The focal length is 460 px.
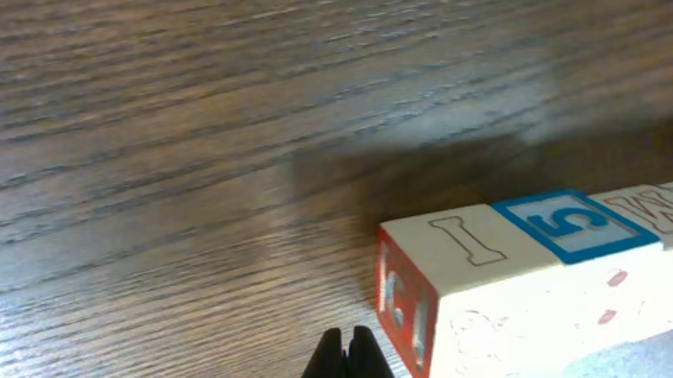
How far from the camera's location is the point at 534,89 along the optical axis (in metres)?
0.109

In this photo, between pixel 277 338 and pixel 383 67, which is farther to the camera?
pixel 277 338

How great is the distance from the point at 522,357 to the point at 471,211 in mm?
36

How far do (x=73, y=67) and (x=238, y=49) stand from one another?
28mm

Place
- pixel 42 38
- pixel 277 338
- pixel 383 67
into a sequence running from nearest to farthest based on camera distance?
pixel 42 38 → pixel 383 67 → pixel 277 338

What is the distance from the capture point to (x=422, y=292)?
92mm

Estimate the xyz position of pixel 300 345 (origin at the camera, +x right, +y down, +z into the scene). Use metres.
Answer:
(-0.009, 0.041, 0.120)

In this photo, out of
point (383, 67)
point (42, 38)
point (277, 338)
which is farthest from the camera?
point (277, 338)

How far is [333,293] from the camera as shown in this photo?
0.380ft

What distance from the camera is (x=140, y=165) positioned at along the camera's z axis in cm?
8.8

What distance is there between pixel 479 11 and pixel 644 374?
0.603 feet

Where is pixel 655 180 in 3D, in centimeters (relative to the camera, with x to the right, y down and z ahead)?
(10.1, -0.3, 13.8)

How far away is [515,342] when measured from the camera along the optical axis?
9.7 cm

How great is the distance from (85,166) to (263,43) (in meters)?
0.040

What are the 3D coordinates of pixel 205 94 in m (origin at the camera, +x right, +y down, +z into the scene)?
(-0.024, -0.018, 0.086)

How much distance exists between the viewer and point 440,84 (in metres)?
0.101

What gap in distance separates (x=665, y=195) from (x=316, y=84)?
0.350 ft

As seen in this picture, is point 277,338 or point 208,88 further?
point 277,338

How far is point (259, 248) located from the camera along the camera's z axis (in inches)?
4.08

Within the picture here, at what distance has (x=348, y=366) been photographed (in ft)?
0.249

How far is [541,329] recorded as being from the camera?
0.098 meters

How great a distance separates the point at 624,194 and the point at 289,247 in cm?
9.7

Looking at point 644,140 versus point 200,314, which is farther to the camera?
point 644,140
